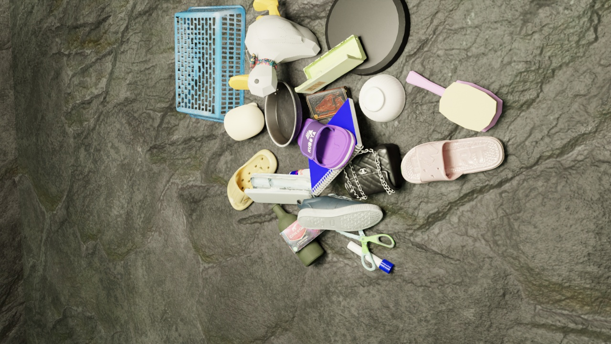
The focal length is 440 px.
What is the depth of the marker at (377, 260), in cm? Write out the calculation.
Edge pixels: (346, 245), (391, 270)
Physical size across the line of sight ≈ 13.9 cm
Size in the image = √((391 - 346)² + (270 - 245)²) = 51 px
Depth = focal length · physical size / size in the image = 440 · 13.9 / 51 = 119.9 cm
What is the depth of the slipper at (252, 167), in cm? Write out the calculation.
Edge pixels: (271, 151), (231, 205)
Physical size across the line of sight ≈ 21.1 cm
Size in the image = √((271 - 231)² + (205 - 151)²) = 67 px
Depth = focal length · physical size / size in the image = 440 · 21.1 / 67 = 138.6 cm
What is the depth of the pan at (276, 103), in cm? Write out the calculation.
Edge pixels: (266, 59), (287, 145)
Physical size across the line of sight ≈ 25.7 cm
Size in the image = √((287 - 266)² + (145 - 59)²) = 89 px
Depth = focal length · physical size / size in the image = 440 · 25.7 / 89 = 127.1 cm
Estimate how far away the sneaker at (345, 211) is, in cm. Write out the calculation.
Edge pixels: (299, 210), (383, 217)
Physical size across the line of sight ≈ 22.6 cm
Size in the image = √((383 - 299)² + (217 - 210)²) = 84 px
Depth = focal length · physical size / size in the image = 440 · 22.6 / 84 = 118.4 cm
